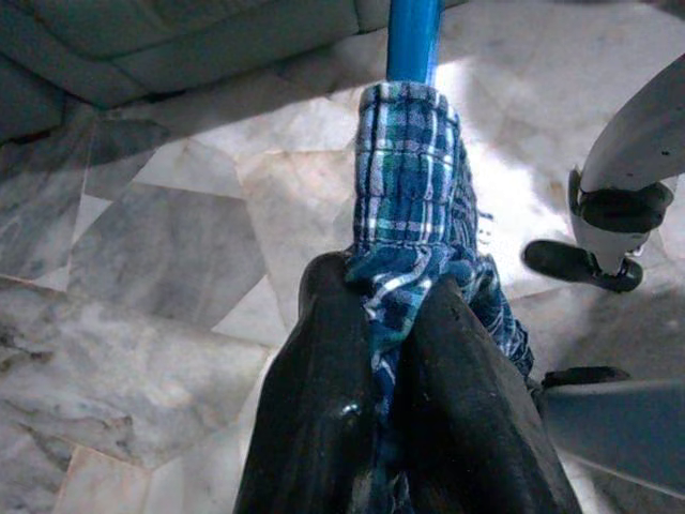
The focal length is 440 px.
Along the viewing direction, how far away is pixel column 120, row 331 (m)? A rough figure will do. about 0.91 meters
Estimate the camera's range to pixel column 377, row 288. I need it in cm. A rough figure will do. about 7 centimeters
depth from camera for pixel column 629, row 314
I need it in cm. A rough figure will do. about 68 centimeters
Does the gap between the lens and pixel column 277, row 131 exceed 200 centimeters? no
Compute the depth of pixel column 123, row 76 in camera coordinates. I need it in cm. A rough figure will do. about 89 centimeters
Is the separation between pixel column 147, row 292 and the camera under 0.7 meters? no
